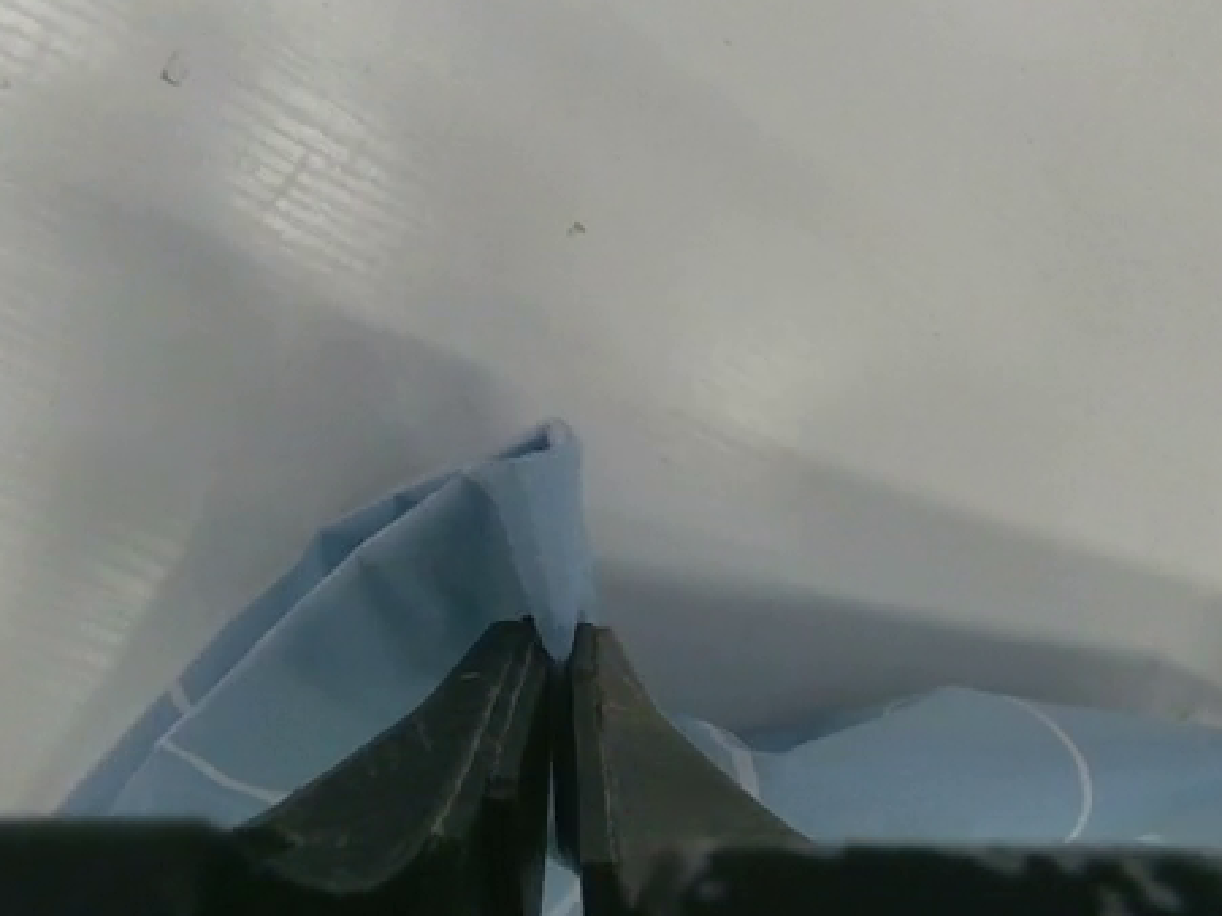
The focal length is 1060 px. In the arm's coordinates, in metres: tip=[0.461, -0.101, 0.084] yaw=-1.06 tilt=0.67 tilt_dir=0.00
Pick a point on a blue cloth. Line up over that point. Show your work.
Blue cloth: pixel (402, 581)
Going straight down, the gripper lands at: (512, 580)
Error right in the picture ≈ -0.013 m
Error up in the picture ≈ -0.007 m
Picture right, in the arm's axes = (cos(yaw), sin(yaw)) = (cos(-1.06), sin(-1.06)) = (0.489, -0.872)
Picture up, in the arm's axes = (-sin(yaw), cos(yaw)) = (0.872, 0.489)
Move = error right × picture right + error up × picture up = -0.013 × (0.489, -0.872) + (-0.007) × (0.872, 0.489) = (-0.012, 0.008) m
New position = tip + move = (0.461, -0.101) + (-0.012, 0.008) = (0.449, -0.093) m
Distance to move = √((-0.012)² + 0.008²) = 0.014 m
Lined up already (within 0.02 m)? 0.014 < 0.02, so yes
